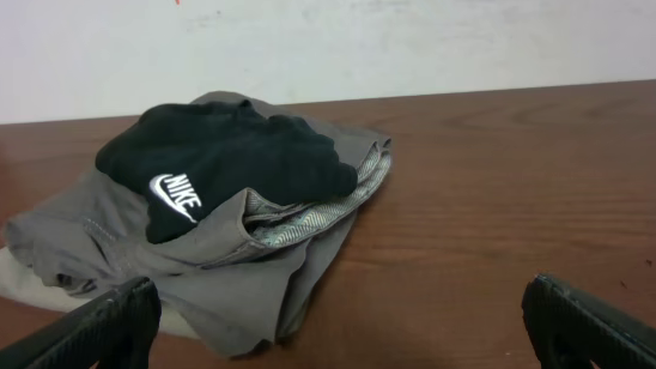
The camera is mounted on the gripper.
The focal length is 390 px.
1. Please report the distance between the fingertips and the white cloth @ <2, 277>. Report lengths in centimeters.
Something like 34.1 centimeters.
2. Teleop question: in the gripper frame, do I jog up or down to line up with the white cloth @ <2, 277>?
Shift down.
